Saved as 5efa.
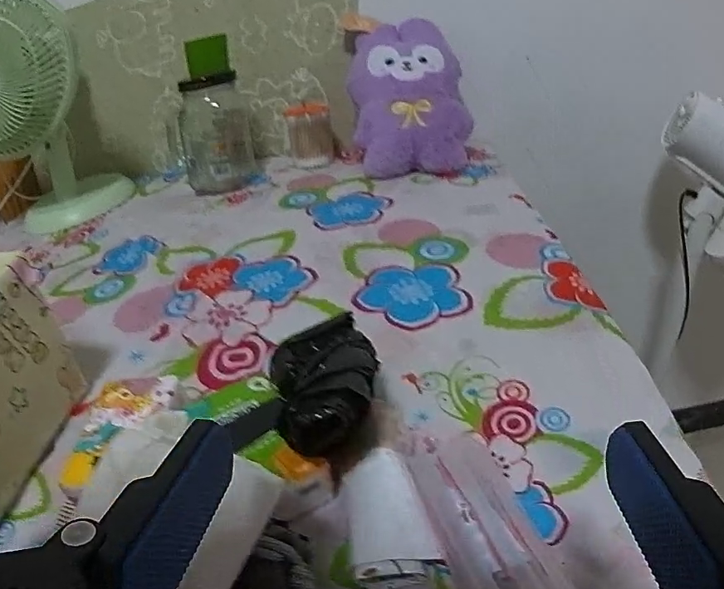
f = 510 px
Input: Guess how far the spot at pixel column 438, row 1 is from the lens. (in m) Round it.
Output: 0.59 m
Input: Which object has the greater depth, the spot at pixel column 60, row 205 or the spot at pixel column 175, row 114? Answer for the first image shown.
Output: the spot at pixel column 175, row 114
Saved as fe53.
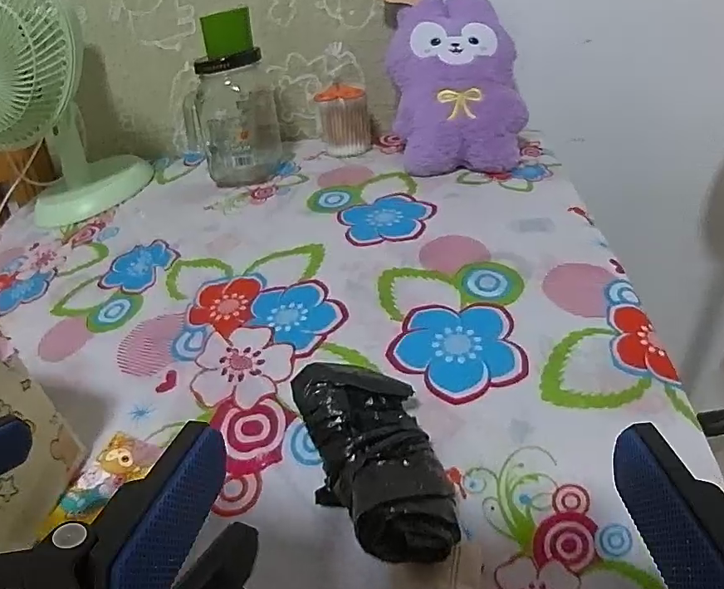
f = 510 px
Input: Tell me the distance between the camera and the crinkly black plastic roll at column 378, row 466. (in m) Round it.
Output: 0.19 m
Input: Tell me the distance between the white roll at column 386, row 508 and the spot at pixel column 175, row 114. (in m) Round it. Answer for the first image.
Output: 0.66 m
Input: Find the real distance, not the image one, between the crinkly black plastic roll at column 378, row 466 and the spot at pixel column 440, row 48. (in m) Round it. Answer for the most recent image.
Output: 0.43 m
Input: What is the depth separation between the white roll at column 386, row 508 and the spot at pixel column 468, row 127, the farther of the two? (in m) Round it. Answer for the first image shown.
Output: 0.38 m
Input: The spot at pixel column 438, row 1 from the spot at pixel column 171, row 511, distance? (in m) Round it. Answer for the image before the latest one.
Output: 0.67 m
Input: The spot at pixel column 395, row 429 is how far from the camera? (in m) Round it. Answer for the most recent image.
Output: 0.22 m
